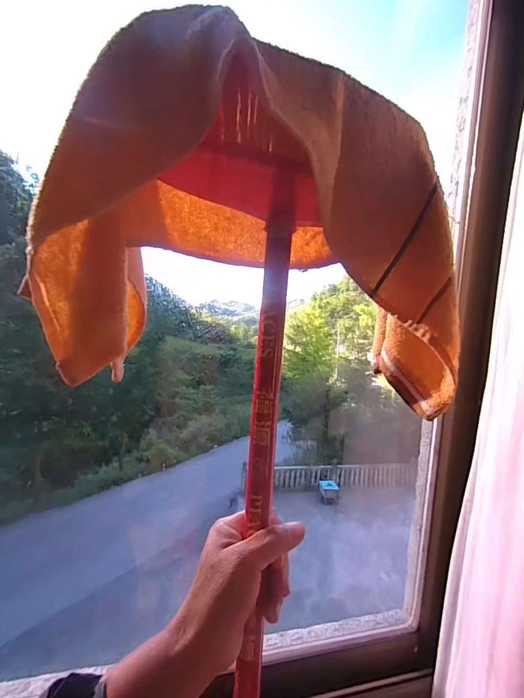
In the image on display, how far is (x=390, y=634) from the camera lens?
570 millimetres

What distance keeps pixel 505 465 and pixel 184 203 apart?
48.1 cm

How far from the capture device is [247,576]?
0.247 meters

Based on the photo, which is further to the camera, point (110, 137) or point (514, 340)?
point (514, 340)

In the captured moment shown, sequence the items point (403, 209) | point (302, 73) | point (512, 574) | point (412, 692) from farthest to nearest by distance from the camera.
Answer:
point (412, 692) > point (512, 574) > point (403, 209) > point (302, 73)

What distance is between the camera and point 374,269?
1.016ft

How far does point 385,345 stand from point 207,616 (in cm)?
27.1

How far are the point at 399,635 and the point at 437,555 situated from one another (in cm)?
15.8

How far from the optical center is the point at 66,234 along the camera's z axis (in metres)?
0.237

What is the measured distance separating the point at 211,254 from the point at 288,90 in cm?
14.5

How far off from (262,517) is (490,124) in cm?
63.9

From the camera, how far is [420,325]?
0.946ft

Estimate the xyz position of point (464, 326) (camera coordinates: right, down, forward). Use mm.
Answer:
(327, -37, 542)

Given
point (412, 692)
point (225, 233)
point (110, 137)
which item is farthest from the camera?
point (412, 692)

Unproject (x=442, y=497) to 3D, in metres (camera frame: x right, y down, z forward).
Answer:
(0.294, 0.242, 0.551)

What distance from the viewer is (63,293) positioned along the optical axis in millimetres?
222

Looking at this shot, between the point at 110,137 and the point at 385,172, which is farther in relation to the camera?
the point at 385,172

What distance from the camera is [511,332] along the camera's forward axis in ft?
1.406

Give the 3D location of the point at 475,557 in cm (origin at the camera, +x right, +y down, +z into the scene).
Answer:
(28.1, 27.4, 44.4)

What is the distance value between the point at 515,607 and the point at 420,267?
1.327ft

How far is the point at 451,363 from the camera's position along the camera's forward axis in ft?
0.916

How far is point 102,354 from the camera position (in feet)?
0.829
